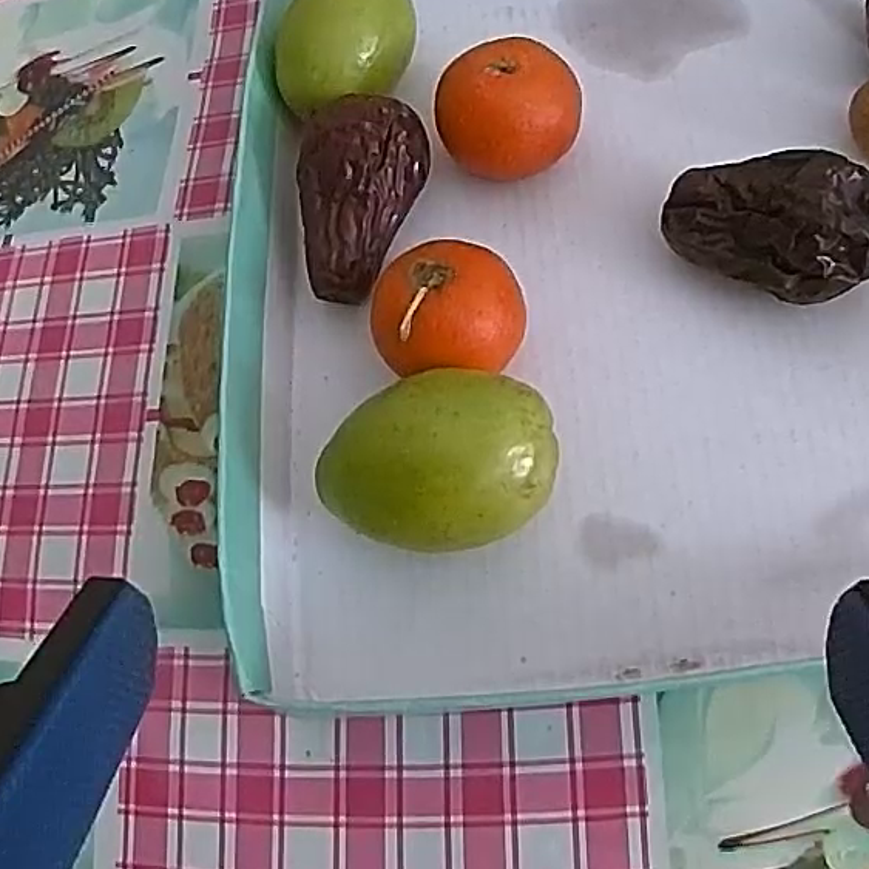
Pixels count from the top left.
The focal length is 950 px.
<question>Taking the tray at 750,454 as the reference point, is the orange at 510,105 to the right or to the left in the picture?</question>
<answer>Left</answer>
<question>The tray at 750,454 is the goal: which vertical direction on screen gets the orange at 510,105 there?</question>
<answer>Down</answer>
<question>Hey, can you tell me if the orange at 510,105 is narrower than 2 cm?</question>
<answer>No</answer>
